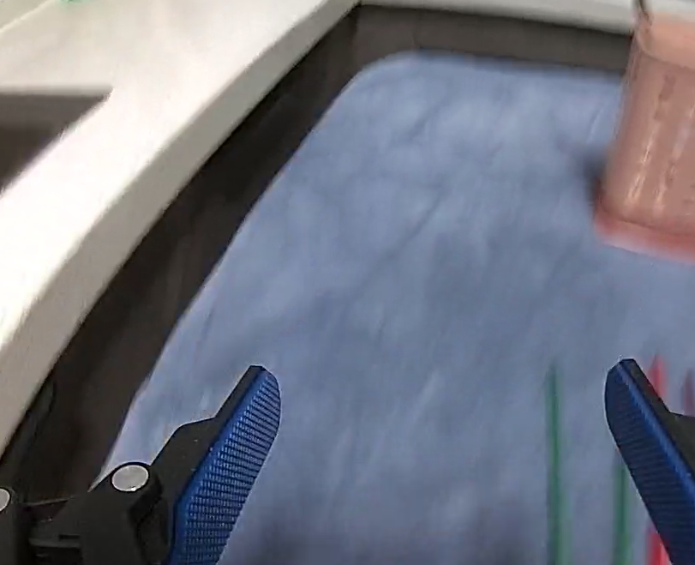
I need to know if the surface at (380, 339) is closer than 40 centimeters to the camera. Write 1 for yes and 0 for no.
1
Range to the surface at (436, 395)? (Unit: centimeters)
About 26 centimeters.
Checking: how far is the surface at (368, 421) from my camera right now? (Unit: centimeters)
About 26 centimeters.
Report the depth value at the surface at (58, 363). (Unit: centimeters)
About 28 centimeters.
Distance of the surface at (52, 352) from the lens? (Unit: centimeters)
About 27 centimeters.
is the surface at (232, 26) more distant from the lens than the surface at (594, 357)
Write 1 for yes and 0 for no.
1
